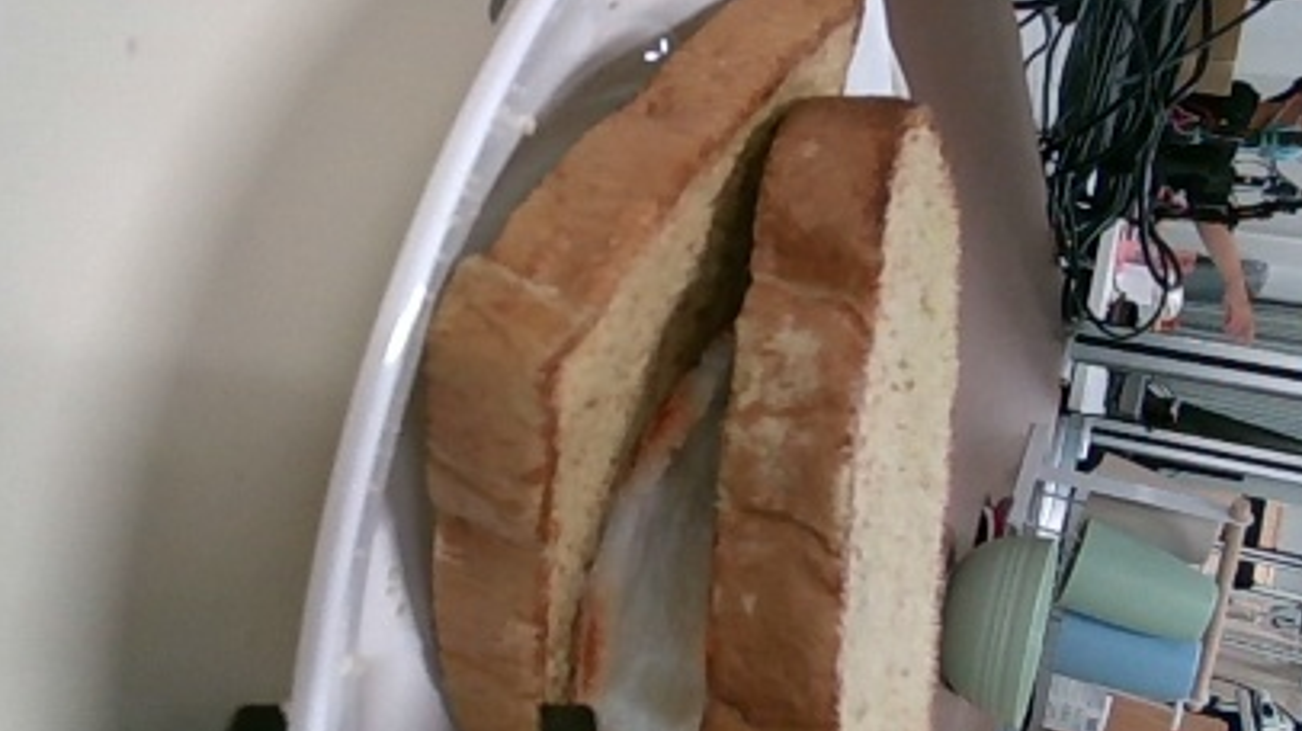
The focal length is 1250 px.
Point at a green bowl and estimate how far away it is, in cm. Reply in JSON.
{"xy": [998, 597], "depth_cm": 73.8}
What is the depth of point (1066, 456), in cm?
114.1
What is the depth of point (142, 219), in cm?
13.6
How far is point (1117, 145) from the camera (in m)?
1.038
